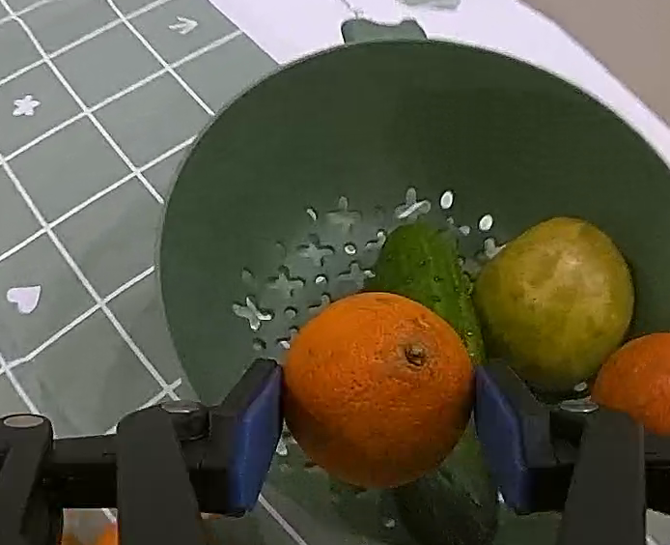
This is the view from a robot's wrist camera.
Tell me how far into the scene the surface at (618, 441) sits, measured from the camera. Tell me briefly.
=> The range from the camera to the surface at (618, 441) is 91 millimetres.
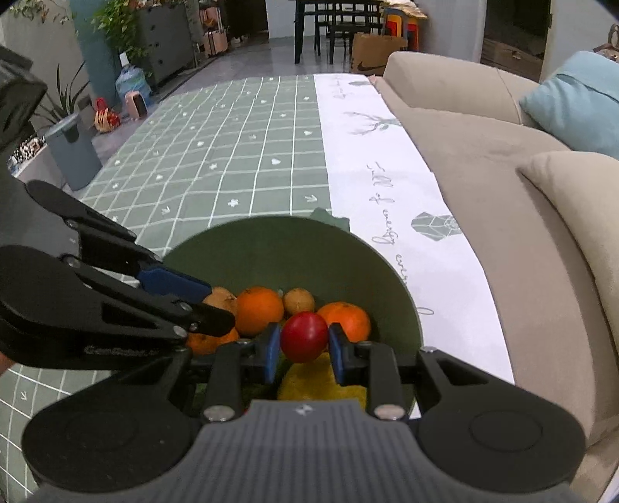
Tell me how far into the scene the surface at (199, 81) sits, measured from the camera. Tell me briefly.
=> The range from the camera to the surface at (199, 81) is 2308 millimetres.
